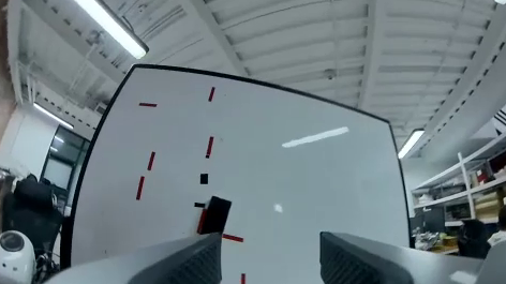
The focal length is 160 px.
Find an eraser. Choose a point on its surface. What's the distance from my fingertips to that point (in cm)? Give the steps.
Where the fingertips would meet: pixel (283, 232), depth ≈ 11.0 cm
Eraser: pixel (217, 214), depth ≈ 38.4 cm
Ahead = object depth - fingertip depth = 38.4 - 11.0 = 27.4 cm
Right of the fingertips ≈ -14.8 cm
Down from the fingertips ≈ 9.1 cm
Straight-line distance = √(ahead² + right² + down²) = √(27.4² + (-14.8)² + 9.1²) = 32.4 cm
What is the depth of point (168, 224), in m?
0.343
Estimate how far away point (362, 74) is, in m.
1.812
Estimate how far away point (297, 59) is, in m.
1.734
